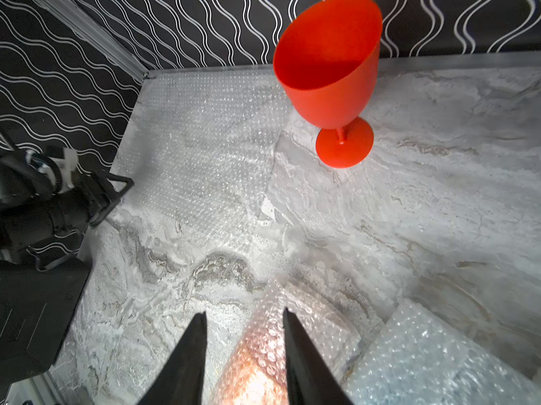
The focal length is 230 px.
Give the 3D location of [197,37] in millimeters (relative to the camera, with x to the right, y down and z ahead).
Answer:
(-145, -304, 430)

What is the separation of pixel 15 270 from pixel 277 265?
0.46 m

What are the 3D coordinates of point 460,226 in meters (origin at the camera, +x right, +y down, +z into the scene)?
(0.203, 0.024, 0.268)

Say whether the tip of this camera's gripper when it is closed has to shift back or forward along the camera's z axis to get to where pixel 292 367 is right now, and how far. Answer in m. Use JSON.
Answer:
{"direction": "back", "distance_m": 0.019}

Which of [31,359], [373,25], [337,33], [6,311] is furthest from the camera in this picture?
[31,359]

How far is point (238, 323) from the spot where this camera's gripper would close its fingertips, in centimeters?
26.3

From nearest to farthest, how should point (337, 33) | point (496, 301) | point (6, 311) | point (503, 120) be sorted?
point (337, 33), point (496, 301), point (503, 120), point (6, 311)

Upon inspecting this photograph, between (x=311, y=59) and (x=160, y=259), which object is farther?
(x=160, y=259)

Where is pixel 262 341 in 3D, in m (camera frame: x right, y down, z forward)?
(-0.010, 0.136, 0.242)

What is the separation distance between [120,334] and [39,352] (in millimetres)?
202

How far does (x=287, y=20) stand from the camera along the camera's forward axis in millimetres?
346

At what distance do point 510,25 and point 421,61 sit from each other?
0.257ft

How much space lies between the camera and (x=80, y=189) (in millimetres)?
360

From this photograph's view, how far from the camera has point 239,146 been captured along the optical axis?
0.40 m

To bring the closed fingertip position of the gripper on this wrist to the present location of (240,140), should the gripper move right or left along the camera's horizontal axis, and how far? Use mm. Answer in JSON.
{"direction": "left", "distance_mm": 47}

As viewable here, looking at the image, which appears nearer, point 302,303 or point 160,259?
point 302,303

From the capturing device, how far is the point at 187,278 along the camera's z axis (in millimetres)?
378

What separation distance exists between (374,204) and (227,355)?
28.2cm

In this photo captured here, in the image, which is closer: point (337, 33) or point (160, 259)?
point (337, 33)

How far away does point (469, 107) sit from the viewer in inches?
11.48

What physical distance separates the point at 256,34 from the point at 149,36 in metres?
0.27

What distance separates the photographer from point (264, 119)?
0.39m

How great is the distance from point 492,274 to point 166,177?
1.621 ft

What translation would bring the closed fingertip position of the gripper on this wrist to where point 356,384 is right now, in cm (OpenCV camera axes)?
(8.4, 10.2, 11.8)

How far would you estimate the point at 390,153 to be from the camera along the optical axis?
0.31 meters

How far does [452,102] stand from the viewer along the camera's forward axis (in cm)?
29.9

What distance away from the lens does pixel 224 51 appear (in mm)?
444
